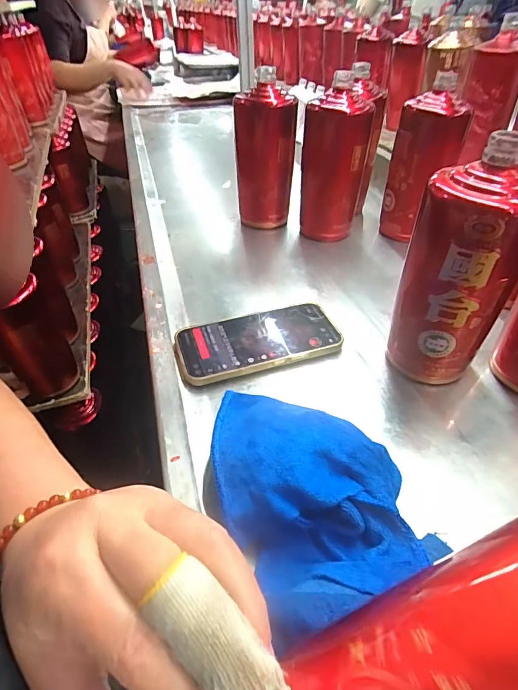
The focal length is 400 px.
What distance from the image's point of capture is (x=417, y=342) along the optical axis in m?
0.334

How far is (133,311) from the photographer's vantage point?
3.659ft

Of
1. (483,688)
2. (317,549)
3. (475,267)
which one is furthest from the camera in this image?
(475,267)

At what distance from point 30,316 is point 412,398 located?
0.467m

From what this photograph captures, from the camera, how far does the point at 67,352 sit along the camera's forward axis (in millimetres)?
544

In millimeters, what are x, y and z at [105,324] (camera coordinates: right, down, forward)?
(-425, -56, 1098)

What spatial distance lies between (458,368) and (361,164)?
30.0cm

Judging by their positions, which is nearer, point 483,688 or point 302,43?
point 483,688

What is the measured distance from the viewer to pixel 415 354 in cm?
34.2

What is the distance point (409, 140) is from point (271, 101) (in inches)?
6.81

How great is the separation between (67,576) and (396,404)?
28.1 centimetres

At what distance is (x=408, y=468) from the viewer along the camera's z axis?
30.1cm

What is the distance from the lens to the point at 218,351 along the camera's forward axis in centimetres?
38.2

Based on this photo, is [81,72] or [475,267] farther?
[81,72]

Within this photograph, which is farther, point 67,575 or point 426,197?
point 426,197

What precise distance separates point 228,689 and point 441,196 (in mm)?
293

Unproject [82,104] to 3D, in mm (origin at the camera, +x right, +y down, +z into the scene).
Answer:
(-609, -828, 1364)

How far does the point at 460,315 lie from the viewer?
11.70 inches

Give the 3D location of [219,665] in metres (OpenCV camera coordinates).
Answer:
(-0.012, 0.100, 0.123)

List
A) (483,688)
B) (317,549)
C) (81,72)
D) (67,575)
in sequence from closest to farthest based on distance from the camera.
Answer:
(483,688) < (67,575) < (317,549) < (81,72)

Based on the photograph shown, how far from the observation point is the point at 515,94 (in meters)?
0.558

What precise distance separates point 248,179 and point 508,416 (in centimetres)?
65.7

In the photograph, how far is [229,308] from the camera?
0.456 metres
